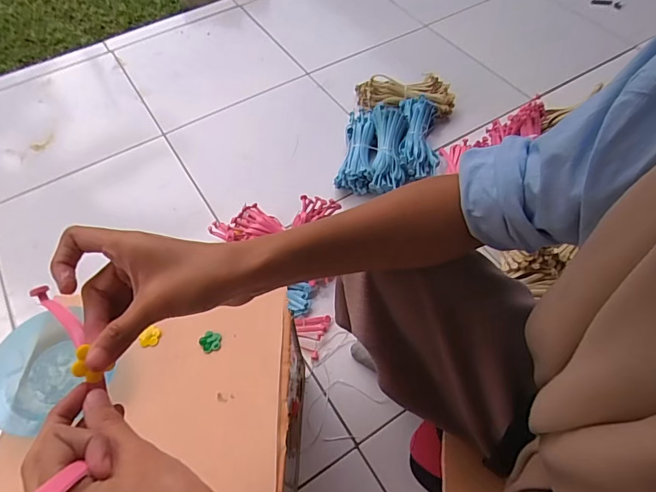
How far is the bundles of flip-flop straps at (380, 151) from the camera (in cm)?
92.0
